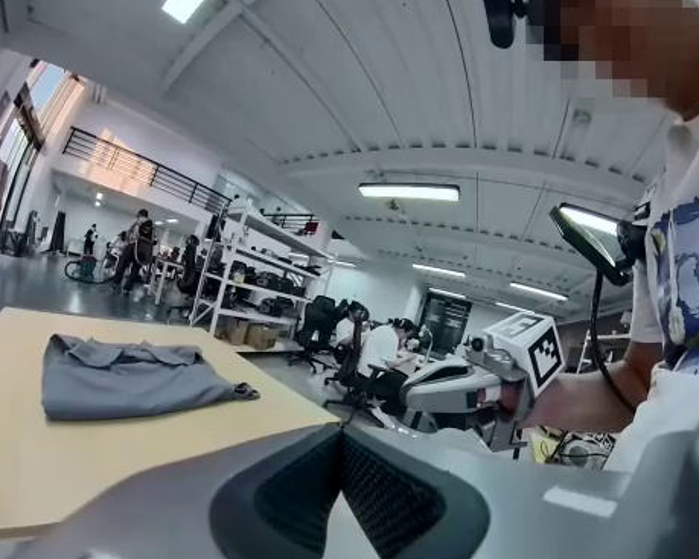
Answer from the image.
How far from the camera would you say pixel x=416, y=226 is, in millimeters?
4138
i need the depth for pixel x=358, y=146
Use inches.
97.3
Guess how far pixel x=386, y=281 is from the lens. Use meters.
5.228
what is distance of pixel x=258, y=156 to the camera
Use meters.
3.068
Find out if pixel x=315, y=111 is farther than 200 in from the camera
no
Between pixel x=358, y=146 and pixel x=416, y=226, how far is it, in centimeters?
206.2
